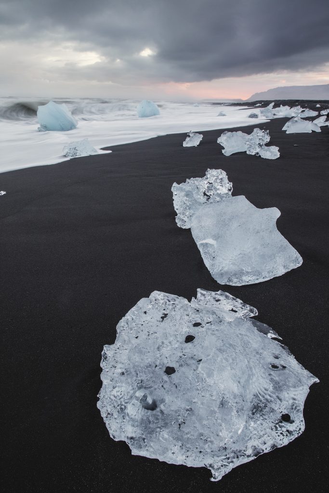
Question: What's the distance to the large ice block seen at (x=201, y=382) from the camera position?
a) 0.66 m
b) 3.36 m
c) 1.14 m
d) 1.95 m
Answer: c) 1.14 m

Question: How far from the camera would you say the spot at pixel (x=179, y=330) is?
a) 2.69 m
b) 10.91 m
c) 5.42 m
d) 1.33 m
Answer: d) 1.33 m

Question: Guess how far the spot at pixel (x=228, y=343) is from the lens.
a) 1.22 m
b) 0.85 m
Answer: a) 1.22 m

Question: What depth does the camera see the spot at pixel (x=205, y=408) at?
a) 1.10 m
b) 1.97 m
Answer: a) 1.10 m

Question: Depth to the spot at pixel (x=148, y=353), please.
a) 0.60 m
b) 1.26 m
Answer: b) 1.26 m

